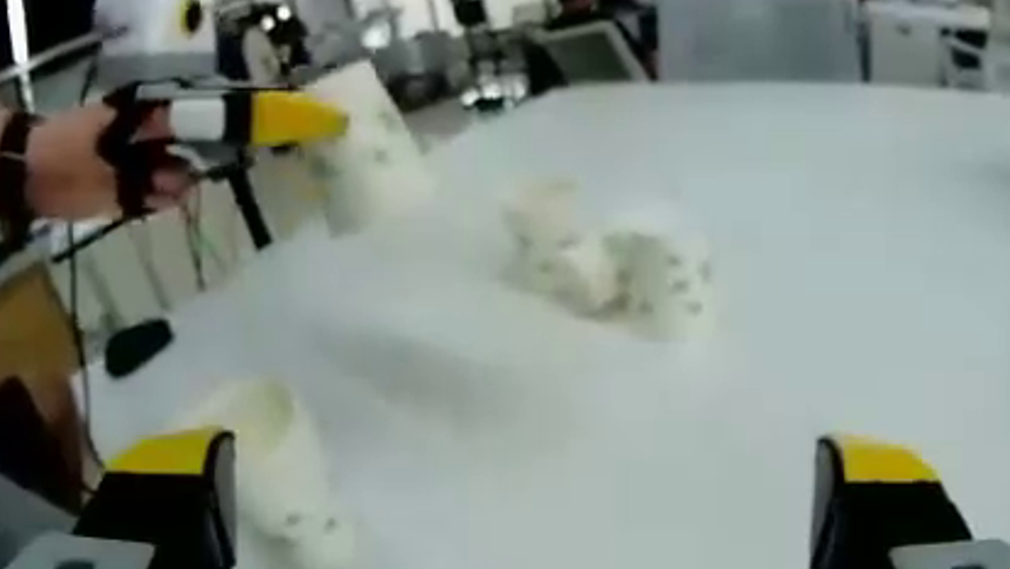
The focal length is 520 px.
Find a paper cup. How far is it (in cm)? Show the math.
Position in the image: (372, 169)
Edges: (311, 166), (406, 126)
Apparent size = √((406 - 311)² + (166 - 126)²) = 103 px
Actual size ≈ 5.6 cm
Depth = focal length × actual size / apparent size = 520 × 5.6 / 103 = 28.3 cm
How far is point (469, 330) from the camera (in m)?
0.414
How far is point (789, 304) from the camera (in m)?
0.355
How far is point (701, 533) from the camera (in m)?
0.208
